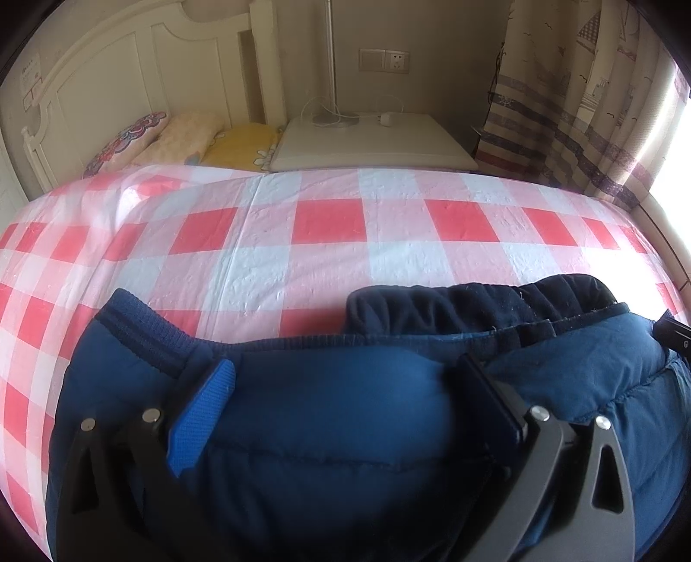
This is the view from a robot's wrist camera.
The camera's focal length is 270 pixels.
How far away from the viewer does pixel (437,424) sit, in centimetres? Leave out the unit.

8.8

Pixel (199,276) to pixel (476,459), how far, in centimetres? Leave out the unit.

20.3

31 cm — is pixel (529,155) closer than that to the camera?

no

